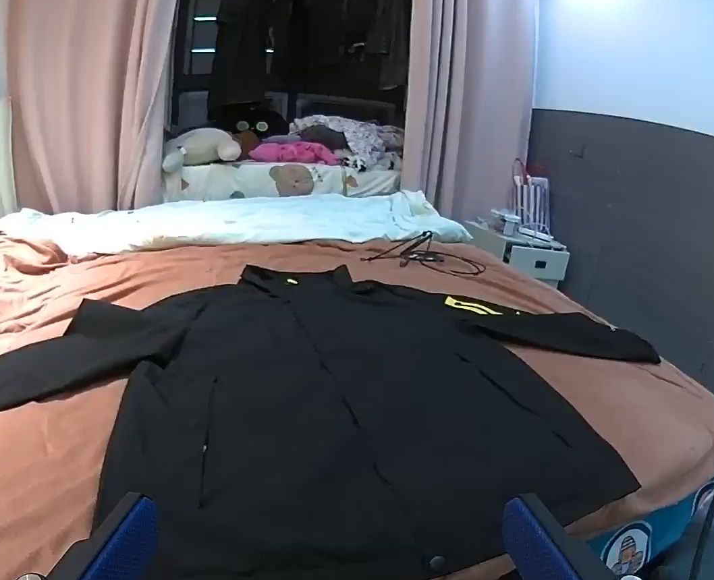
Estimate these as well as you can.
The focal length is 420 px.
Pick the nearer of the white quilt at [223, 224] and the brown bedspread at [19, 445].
the brown bedspread
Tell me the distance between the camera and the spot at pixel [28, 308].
2.3 ft
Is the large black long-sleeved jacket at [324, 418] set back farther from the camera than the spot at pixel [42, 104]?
nope
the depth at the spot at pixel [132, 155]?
4.9 ft
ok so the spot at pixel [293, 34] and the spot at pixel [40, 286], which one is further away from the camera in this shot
the spot at pixel [293, 34]
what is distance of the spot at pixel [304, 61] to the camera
7.1 ft
